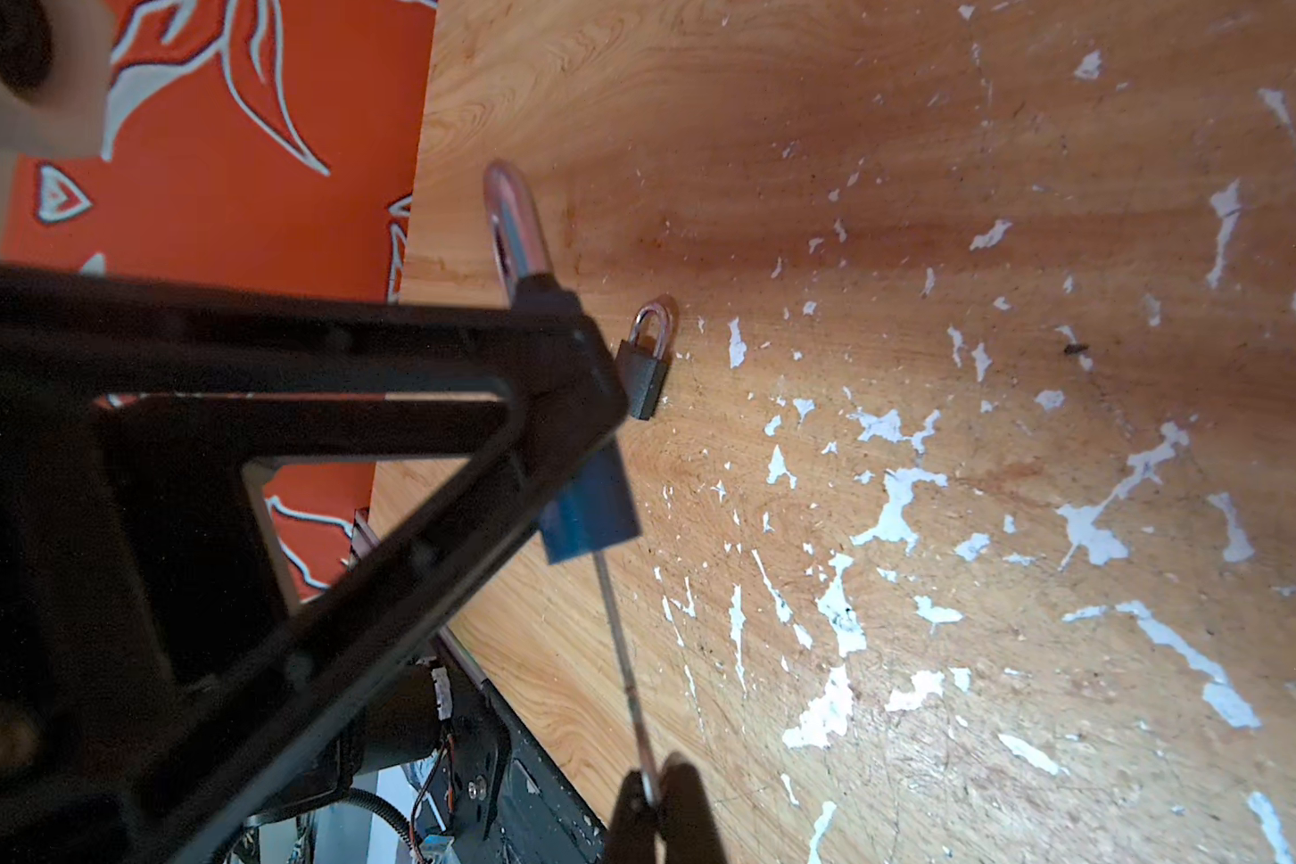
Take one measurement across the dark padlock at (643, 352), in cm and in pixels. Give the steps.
True size ≈ 5.5 cm
Edge pixels: (634, 418), (650, 302)
Apparent size = √((650 - 634)² + (418 - 302)²) = 117 px
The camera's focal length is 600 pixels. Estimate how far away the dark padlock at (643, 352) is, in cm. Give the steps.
Depth = focal length × true size / apparent size = 600 × 5.5 / 117 = 28.2 cm
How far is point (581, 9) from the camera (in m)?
0.372
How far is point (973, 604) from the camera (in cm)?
17.7
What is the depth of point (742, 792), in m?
0.236
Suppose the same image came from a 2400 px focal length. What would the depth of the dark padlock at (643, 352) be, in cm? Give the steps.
Depth = focal length × true size / apparent size = 2400 × 5.5 / 117 = 112.8 cm
